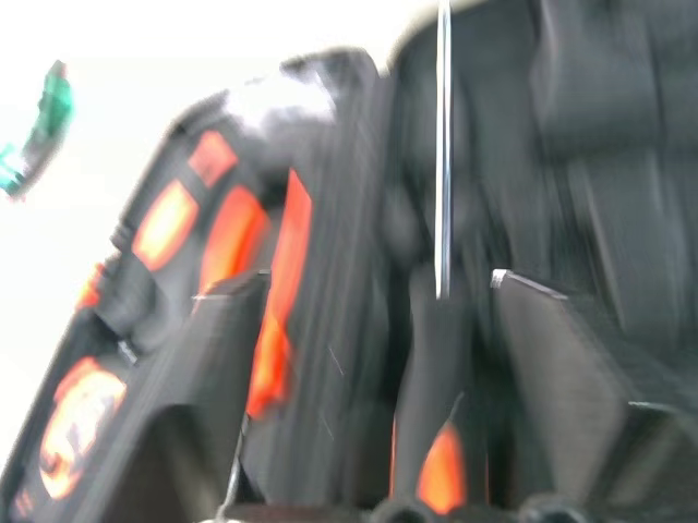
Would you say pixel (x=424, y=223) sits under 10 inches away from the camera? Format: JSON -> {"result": true}
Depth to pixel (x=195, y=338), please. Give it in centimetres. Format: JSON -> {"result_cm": 6.9}
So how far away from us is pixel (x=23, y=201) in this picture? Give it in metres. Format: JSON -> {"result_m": 0.383}
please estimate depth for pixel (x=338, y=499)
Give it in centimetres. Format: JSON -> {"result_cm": 10.7}
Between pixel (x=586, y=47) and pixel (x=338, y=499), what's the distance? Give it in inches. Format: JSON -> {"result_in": 6.3}
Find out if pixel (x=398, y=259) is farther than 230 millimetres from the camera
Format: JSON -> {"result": false}
